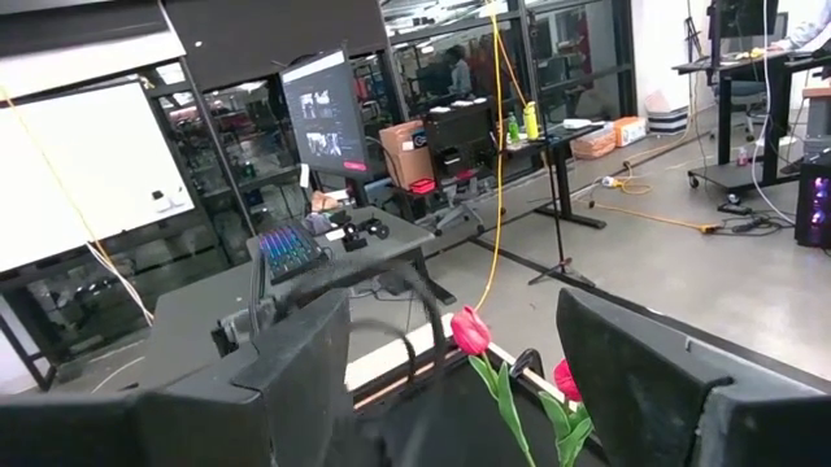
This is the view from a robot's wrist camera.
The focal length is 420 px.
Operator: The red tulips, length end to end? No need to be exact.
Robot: 2 inches
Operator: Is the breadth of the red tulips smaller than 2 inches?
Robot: yes
